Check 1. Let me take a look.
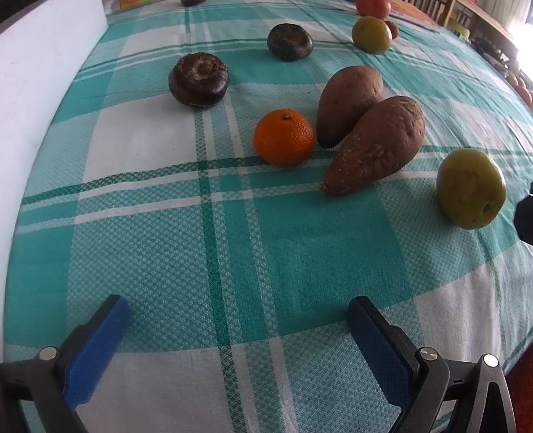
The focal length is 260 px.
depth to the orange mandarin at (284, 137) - 5.2 in.
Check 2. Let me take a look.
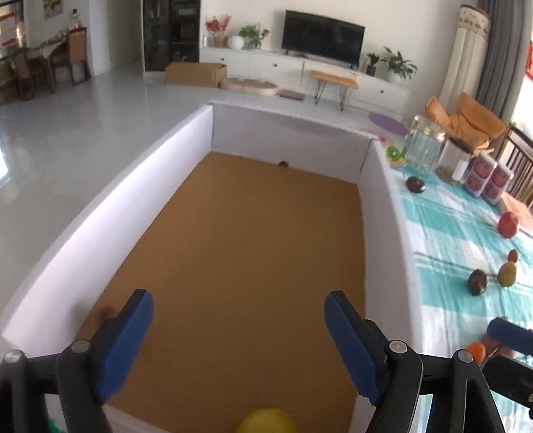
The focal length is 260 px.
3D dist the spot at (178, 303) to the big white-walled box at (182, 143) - 8.4 in.
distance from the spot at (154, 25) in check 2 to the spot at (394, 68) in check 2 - 110.0 in.
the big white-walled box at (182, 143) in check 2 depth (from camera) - 13.3 in.
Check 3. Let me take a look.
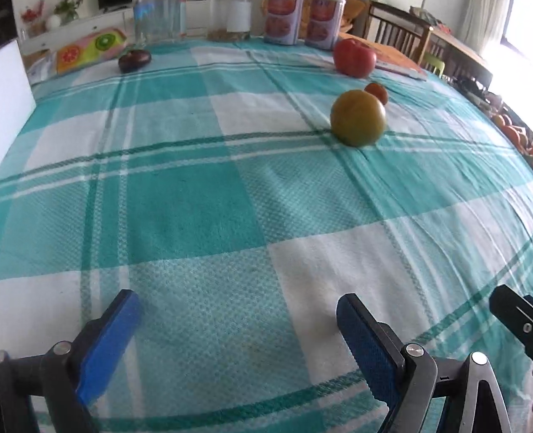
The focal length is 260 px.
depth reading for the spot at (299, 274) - 5.1 in.
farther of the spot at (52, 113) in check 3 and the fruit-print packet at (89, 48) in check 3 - The fruit-print packet at (89, 48) in check 3.
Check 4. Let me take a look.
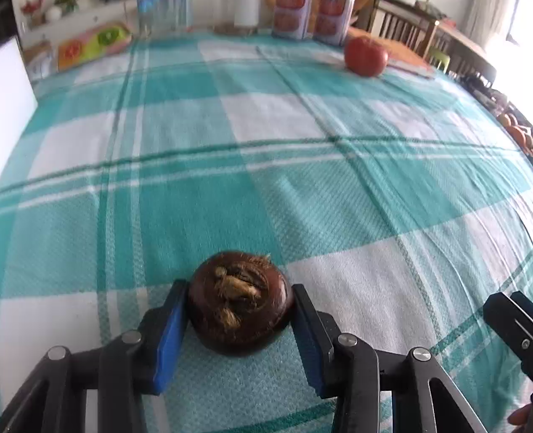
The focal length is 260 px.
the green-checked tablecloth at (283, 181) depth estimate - 6.7 in.
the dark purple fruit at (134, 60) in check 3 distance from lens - 10.2 in.
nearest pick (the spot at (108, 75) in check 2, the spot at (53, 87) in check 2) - The spot at (53, 87) in check 2.
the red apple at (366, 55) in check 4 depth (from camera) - 11.7 in.
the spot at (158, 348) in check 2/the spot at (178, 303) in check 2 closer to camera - The spot at (158, 348) in check 2.
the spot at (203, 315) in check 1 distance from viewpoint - 4.1 in.
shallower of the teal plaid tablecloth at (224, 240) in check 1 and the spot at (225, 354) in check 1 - The spot at (225, 354) in check 1.
